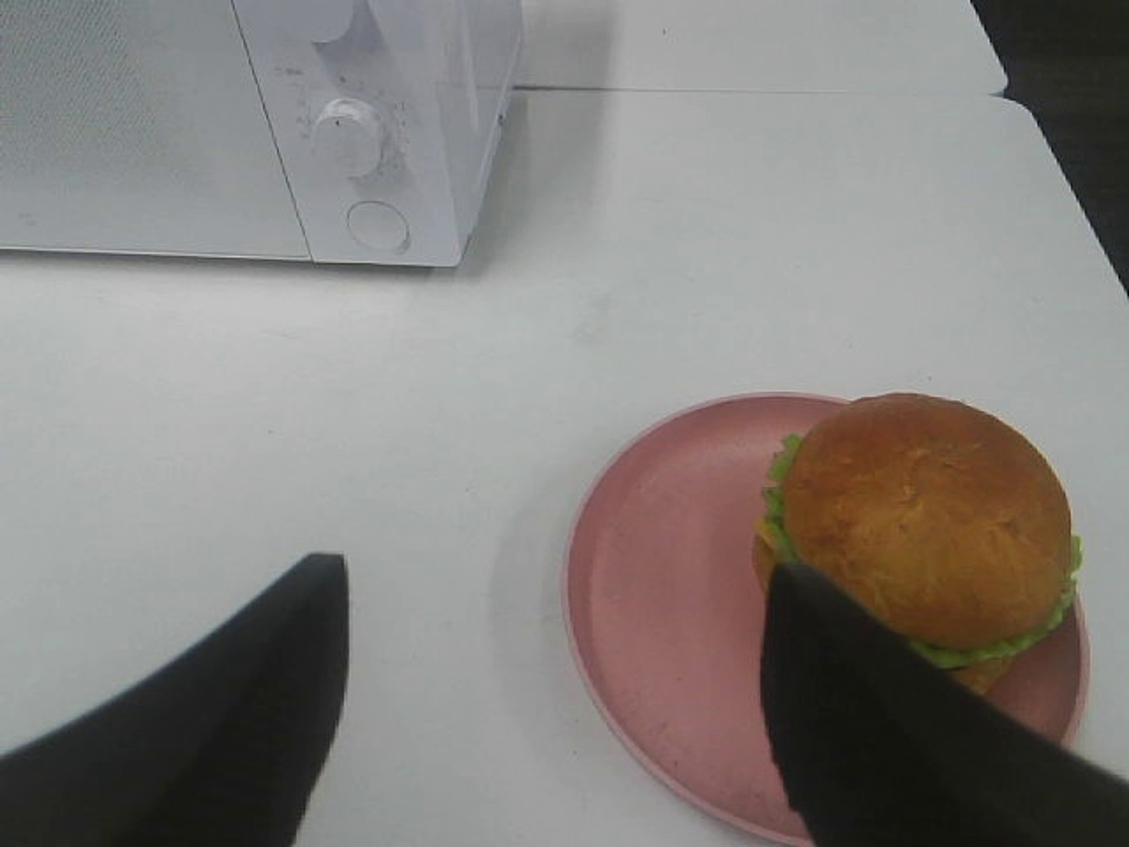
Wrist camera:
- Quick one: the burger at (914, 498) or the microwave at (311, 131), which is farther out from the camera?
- Looks like the microwave.
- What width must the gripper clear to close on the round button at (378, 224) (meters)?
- Best guess: 0.034 meters.
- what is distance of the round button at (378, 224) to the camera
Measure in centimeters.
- The round button at (378, 224) sits about 51.6 centimeters away.
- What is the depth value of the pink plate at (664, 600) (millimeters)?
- It's about 389 millimeters away.
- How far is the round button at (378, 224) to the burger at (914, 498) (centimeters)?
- I get 33.9 centimeters.
